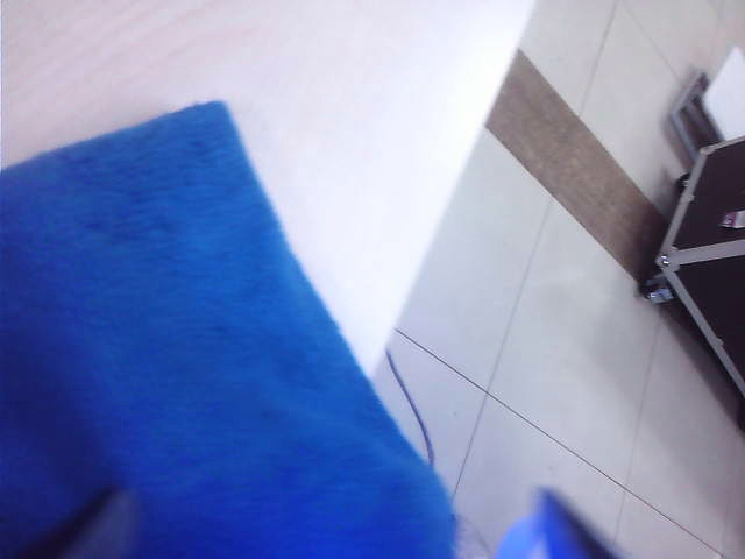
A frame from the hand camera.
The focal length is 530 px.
> how far in front of the tool tip is the rag at pixel (x=176, y=373), along the approach
Roughly is fine.
About 5 centimetres
